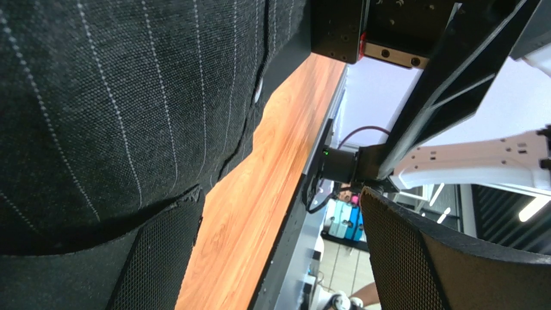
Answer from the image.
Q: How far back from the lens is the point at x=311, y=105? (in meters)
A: 0.403
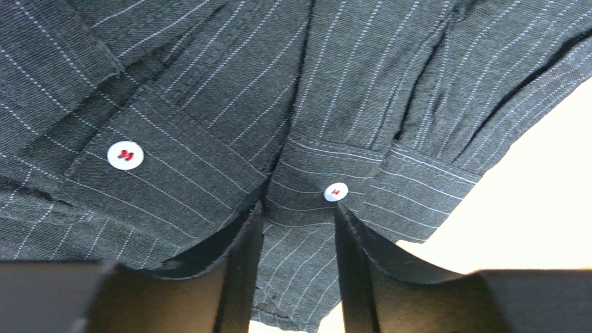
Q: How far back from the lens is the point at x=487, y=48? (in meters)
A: 0.118
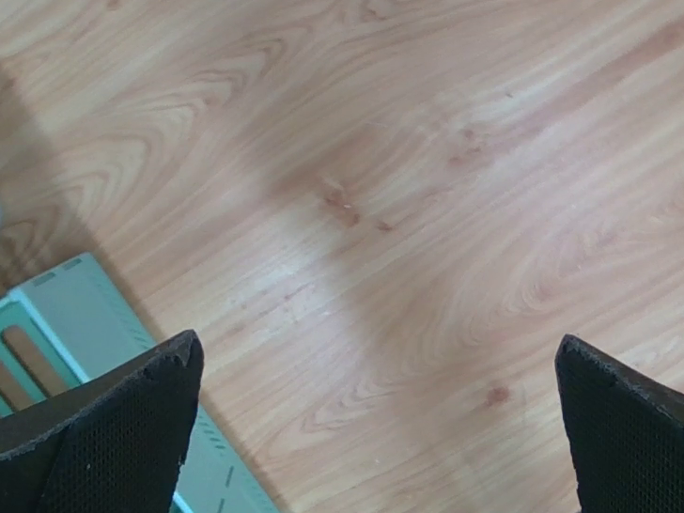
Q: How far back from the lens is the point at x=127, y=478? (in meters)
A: 0.107
